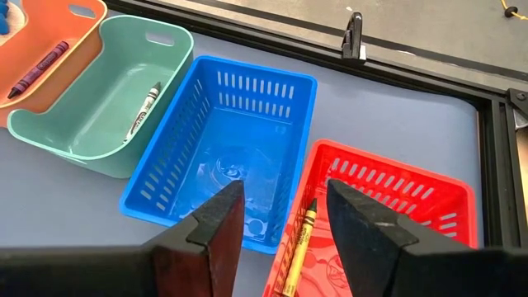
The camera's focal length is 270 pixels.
Operator: By how much, and which way, is the red basket @ <429, 194> off to the side of the gripper?
Robot: Right 113 millimetres.
Operator: Given the wrist camera frame, should the end effector be moved up or down to point directly at the red basket @ <429, 194>?
Robot: Down.
